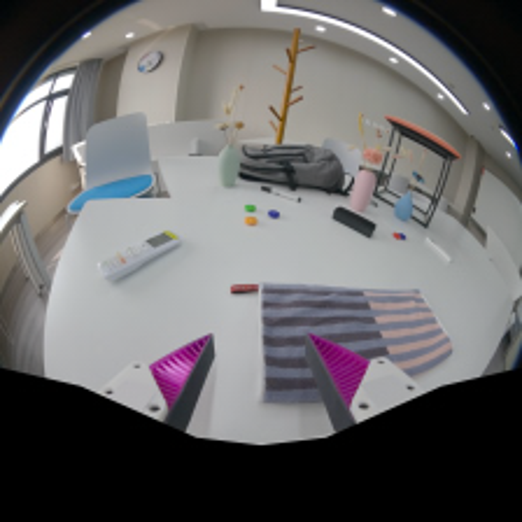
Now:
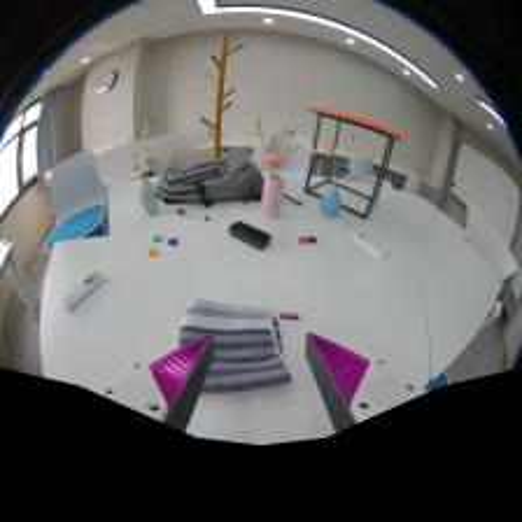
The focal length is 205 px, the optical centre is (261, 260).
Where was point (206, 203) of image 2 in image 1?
[292, 186]
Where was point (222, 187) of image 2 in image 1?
[311, 172]
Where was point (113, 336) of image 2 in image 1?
[215, 324]
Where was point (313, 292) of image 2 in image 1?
[422, 282]
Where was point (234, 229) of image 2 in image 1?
[337, 214]
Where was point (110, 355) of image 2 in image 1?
[215, 356]
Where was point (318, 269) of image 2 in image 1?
[416, 263]
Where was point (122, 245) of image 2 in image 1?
[200, 209]
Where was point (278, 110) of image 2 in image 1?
[323, 118]
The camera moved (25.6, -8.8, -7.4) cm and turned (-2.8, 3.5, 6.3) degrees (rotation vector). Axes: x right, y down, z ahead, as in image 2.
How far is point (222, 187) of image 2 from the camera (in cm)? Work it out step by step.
In image 1: (311, 172)
Lens distortion: too large to triangulate
Estimated depth ≈ 76.2 cm
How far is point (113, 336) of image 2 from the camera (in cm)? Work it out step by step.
In image 1: (215, 324)
Lens distortion: too large to triangulate
Estimated depth ≈ 32.9 cm
